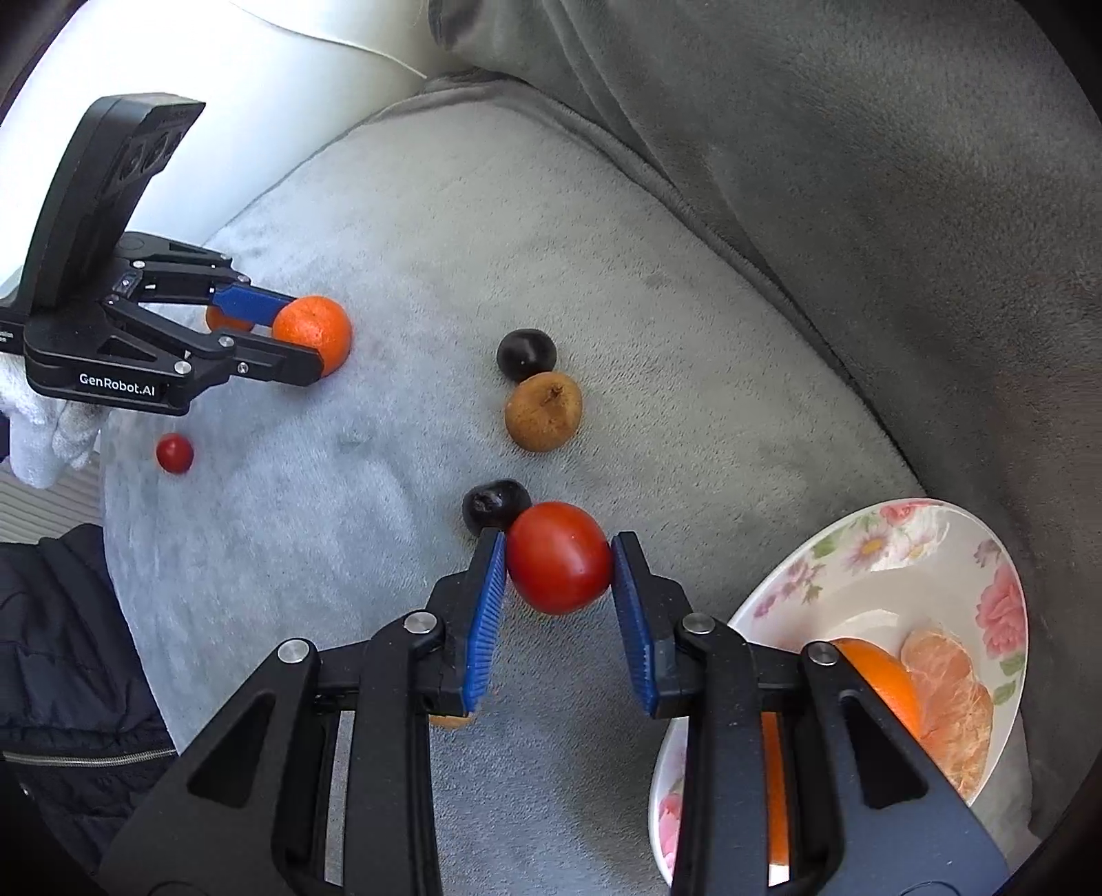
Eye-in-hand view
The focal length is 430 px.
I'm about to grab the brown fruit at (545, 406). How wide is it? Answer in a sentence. The real width of the brown fruit at (545, 406) is roughly 0.029m.
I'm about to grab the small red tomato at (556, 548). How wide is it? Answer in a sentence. The real width of the small red tomato at (556, 548) is roughly 0.028m.
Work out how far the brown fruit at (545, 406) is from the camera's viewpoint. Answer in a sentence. Relative to the camera, the brown fruit at (545, 406) sits at a depth of 0.144m.
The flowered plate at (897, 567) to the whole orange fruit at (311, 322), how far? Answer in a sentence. The Euclidean distance from the flowered plate at (897, 567) to the whole orange fruit at (311, 322) measures 0.263m.
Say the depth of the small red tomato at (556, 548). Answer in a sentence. Along the camera's viewing axis, the small red tomato at (556, 548) is 0.109m out.
